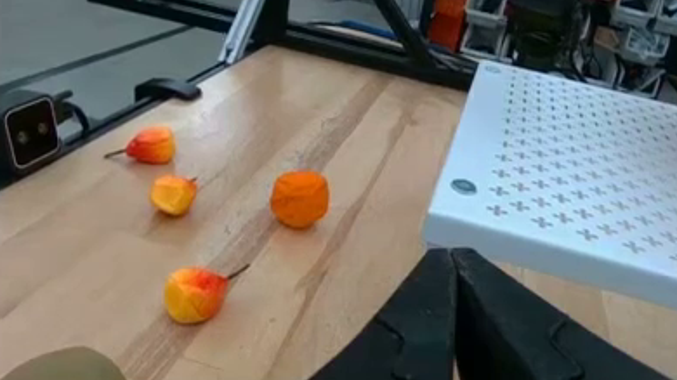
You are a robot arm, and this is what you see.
[request] How far should the jaws open to grab the small orange fruit at (299, 196) (inches)? Just the number.
[reply] 1.6
